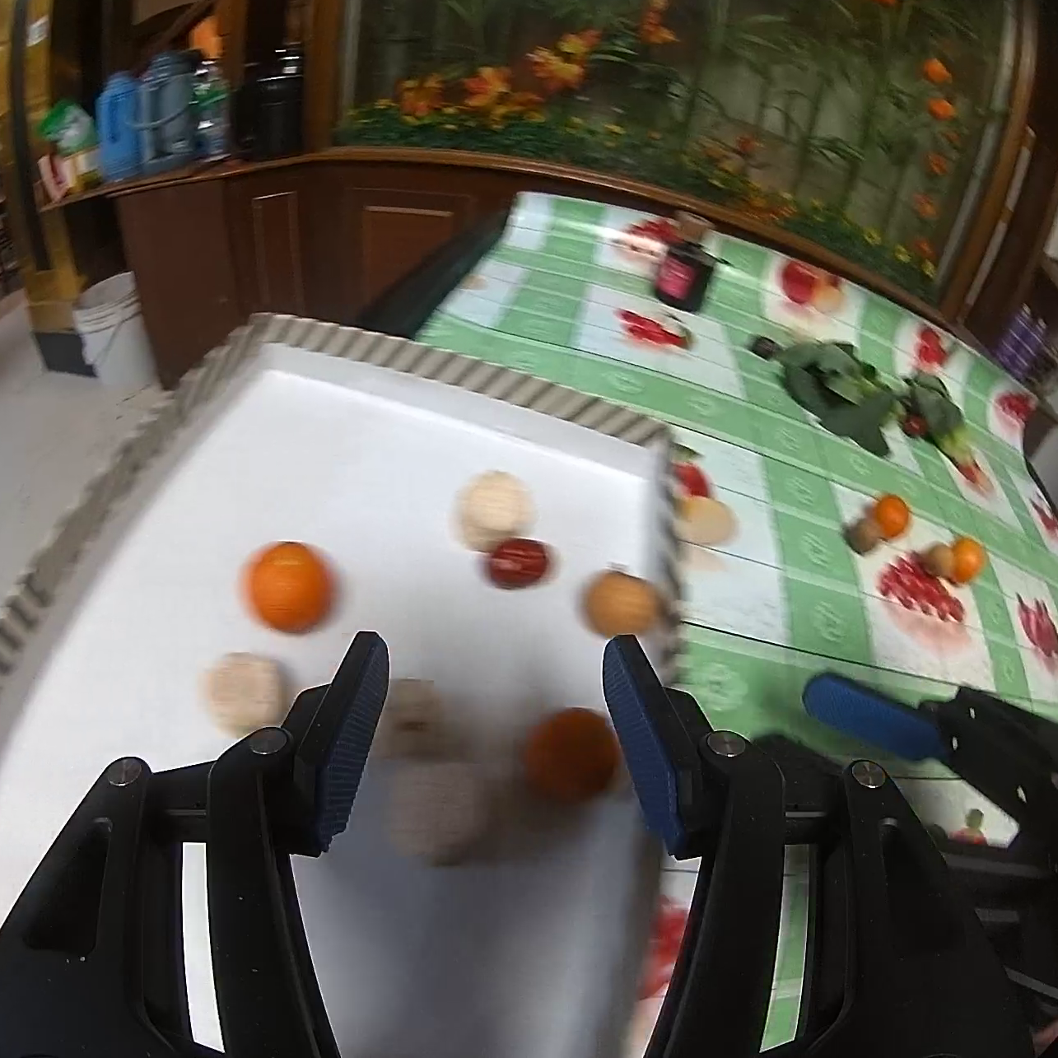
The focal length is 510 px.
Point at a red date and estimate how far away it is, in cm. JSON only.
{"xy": [519, 562], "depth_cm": 19.3}
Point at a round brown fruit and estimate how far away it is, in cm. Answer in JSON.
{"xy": [620, 602], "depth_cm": 18.1}
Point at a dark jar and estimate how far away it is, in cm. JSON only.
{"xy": [682, 277], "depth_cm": 40.3}
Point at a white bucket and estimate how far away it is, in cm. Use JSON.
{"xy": [114, 326], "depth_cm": 118.6}
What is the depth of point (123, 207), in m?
0.90
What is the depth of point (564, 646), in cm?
18.7
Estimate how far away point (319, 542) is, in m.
0.20
